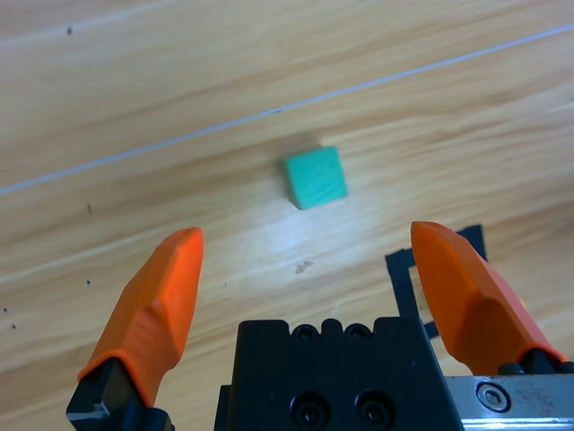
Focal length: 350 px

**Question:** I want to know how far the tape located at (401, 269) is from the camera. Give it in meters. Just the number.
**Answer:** 0.339

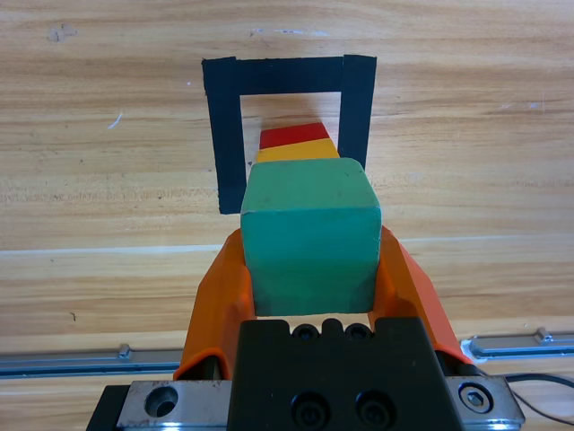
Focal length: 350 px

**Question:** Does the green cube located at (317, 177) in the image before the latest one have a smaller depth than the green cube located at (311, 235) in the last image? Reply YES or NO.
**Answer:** NO

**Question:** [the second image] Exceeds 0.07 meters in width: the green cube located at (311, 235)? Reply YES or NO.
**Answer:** NO

